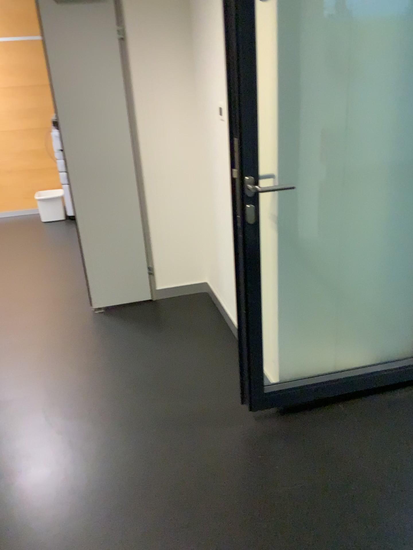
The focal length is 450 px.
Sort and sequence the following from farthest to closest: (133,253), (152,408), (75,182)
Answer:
(133,253) → (75,182) → (152,408)

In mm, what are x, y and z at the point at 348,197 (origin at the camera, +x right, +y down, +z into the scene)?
(581, -290, 1850)

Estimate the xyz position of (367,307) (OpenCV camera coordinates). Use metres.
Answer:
(0.74, 0.17, 2.06)

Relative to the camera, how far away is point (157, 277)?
332cm

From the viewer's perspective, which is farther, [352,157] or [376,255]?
[376,255]

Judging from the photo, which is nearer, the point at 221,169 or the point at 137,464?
the point at 137,464

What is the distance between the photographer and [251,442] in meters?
1.87

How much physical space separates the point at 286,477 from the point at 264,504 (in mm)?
144

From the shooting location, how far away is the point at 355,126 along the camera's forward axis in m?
1.75

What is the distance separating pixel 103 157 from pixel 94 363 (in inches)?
50.9

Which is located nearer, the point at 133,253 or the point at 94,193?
the point at 94,193

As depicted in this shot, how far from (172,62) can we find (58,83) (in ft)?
2.30

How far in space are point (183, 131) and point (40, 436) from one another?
1.98 m

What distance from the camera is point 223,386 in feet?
7.37

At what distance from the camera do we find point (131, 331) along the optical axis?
2.88 metres

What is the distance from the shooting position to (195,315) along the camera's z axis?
2984 mm

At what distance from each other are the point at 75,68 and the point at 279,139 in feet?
5.27

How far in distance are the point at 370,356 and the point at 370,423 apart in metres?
0.36

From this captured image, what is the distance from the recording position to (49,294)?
3523 millimetres

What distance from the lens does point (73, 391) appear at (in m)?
2.31

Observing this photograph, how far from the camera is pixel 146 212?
3105mm

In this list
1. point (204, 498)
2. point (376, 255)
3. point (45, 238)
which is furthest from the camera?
point (45, 238)

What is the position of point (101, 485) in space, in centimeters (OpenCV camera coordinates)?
(-40, 82, 173)
